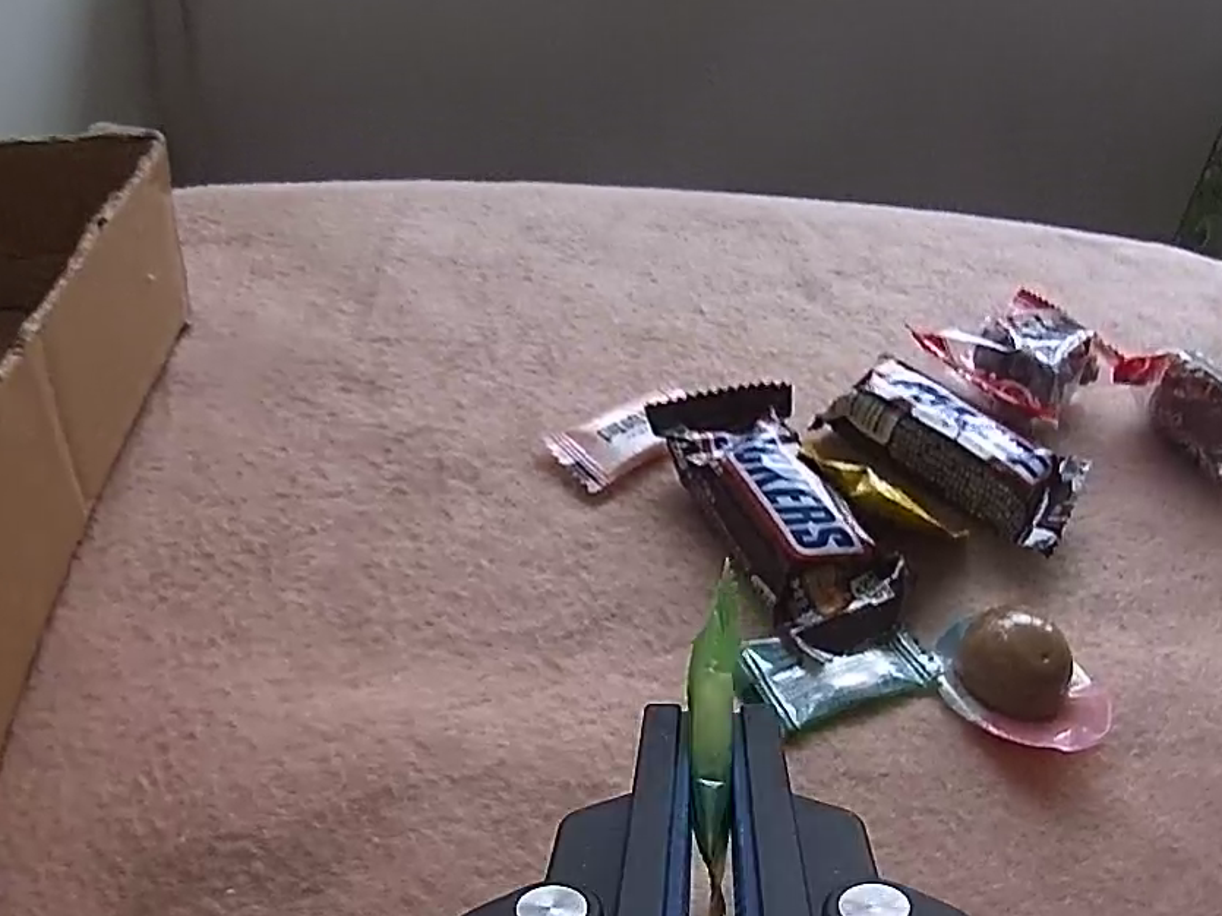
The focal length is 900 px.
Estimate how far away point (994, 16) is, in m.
0.735
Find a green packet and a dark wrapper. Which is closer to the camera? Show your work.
Green packet: pixel (802, 691), depth ≈ 19.2 cm
Dark wrapper: pixel (932, 433), depth ≈ 24.4 cm
Comparison: 19.2 < 24.4
Closer to the camera: green packet
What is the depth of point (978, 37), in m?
0.748
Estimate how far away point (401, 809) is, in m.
0.159
